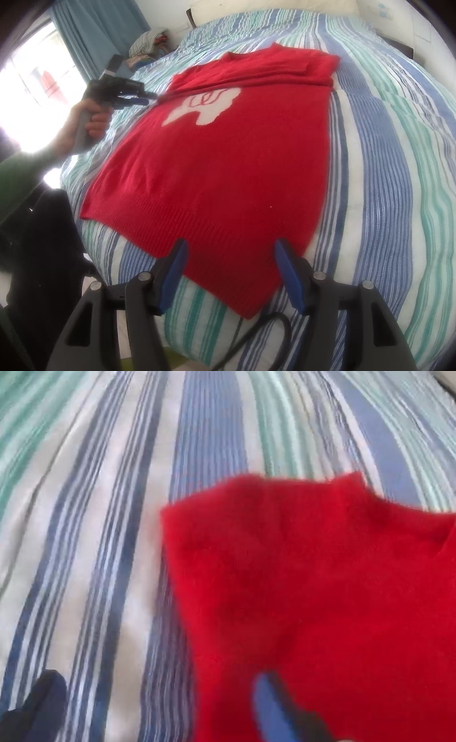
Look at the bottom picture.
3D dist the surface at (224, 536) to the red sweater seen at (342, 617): 0.082m
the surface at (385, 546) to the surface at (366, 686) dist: 0.121m
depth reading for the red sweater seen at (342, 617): 0.203m
